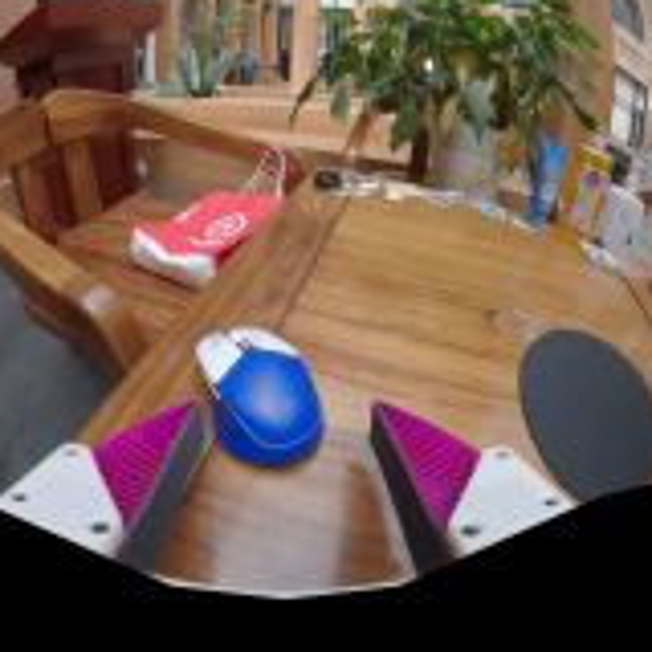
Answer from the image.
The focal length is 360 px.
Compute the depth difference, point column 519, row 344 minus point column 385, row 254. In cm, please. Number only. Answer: -9.3
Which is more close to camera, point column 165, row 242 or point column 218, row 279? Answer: point column 218, row 279
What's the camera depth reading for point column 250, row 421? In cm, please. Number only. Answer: 18.7
